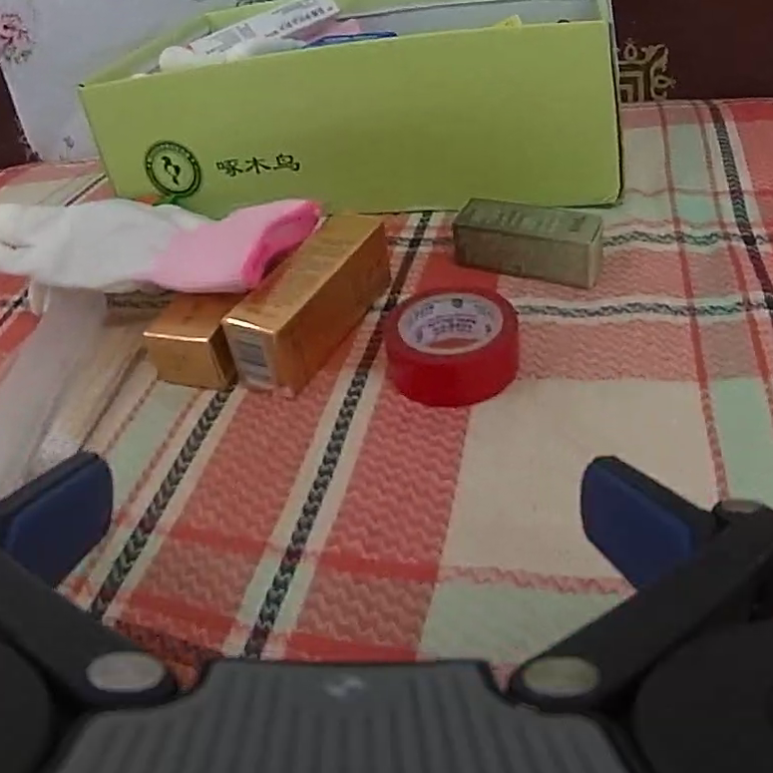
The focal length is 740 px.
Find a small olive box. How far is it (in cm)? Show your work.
Location: (528, 239)
Endpoints: (523, 277), (531, 205)
Size in pixels = √((531 - 523)² + (277 - 205)²) = 72 px
Actual size ≈ 3.0 cm
Distance from the camera = focal length × actual size / size in pixels = 740 × 3.0 / 72 = 30.8 cm
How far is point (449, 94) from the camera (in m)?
0.324
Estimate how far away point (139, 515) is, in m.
0.225
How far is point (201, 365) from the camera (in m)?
0.272
